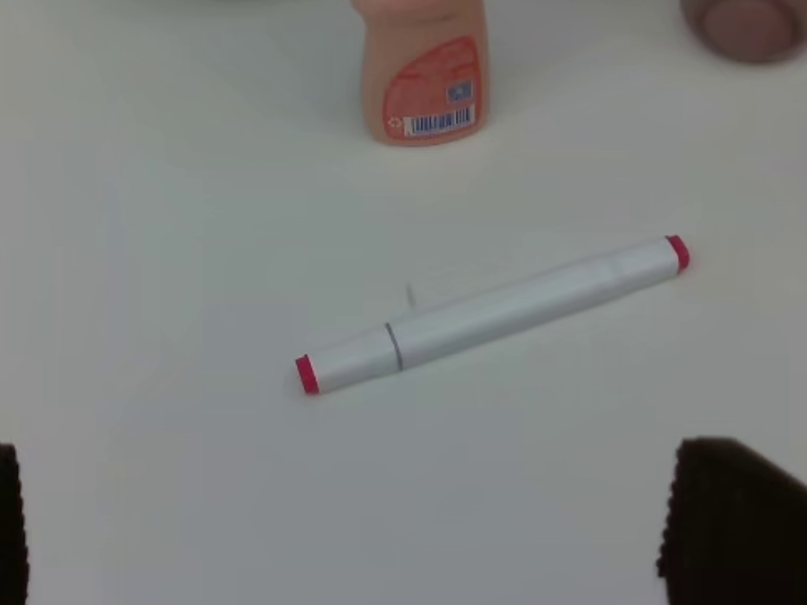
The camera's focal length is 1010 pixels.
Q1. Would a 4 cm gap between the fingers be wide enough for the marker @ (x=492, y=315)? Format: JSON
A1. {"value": true}

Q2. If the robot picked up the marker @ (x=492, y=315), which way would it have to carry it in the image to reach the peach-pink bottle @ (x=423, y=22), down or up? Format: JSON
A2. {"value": "up"}

